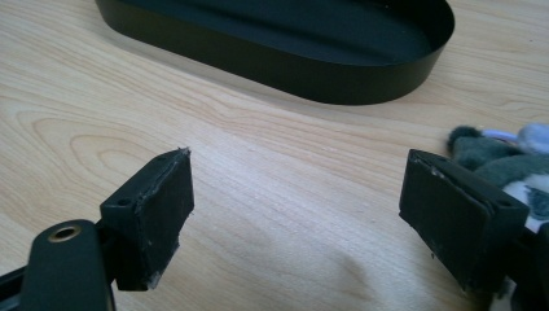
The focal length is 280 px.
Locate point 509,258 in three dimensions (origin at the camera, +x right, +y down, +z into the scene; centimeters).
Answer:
(5.4, 2.4, 6.5)

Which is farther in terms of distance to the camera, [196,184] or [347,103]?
[347,103]

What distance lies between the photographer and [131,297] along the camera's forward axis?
0.351ft

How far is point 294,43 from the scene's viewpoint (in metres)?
0.216

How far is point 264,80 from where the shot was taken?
0.607 ft

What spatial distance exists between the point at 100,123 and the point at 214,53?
0.272 ft

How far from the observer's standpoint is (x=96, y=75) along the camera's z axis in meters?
0.191

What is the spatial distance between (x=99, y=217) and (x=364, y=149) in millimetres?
137

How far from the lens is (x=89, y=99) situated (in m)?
0.177

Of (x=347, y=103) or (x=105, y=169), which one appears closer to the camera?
(x=105, y=169)

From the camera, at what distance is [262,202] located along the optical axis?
0.135m

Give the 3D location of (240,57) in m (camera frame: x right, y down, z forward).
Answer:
(-0.022, -0.063, 0.180)

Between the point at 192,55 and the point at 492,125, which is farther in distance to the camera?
the point at 192,55

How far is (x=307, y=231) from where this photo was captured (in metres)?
0.127

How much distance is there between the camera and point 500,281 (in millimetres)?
67

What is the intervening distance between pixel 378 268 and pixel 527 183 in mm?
62

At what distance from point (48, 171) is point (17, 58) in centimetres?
11.8

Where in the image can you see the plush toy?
[499,158]
